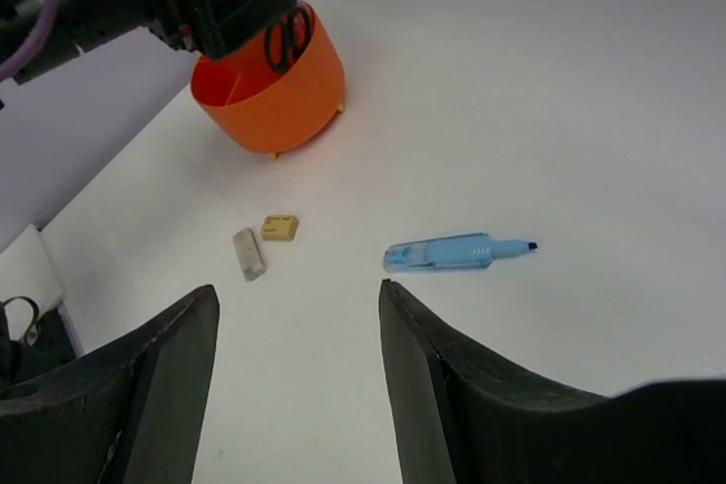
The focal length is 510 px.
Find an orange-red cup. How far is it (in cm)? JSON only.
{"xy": [275, 104], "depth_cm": 47.2}
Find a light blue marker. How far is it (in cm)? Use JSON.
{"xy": [456, 253], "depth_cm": 38.4}
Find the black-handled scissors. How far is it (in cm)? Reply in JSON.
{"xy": [287, 39], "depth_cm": 47.5}
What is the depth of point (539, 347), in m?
0.334
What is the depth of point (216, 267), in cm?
51.1
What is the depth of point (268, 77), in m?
0.496
